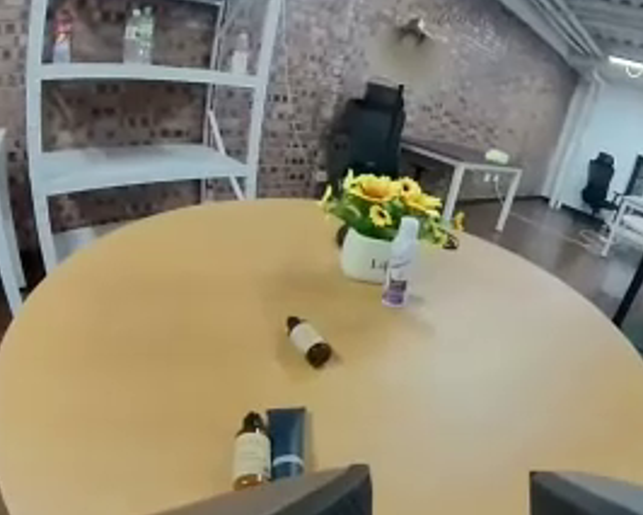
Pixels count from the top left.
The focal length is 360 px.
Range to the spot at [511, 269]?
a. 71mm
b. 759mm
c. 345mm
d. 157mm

b.

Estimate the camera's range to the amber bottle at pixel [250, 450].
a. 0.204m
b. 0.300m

b.

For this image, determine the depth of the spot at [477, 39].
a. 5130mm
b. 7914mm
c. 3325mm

c.

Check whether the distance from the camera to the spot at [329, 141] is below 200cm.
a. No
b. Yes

a.

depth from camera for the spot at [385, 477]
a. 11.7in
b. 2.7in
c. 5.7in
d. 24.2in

a.

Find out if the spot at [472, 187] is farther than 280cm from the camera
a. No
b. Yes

b.

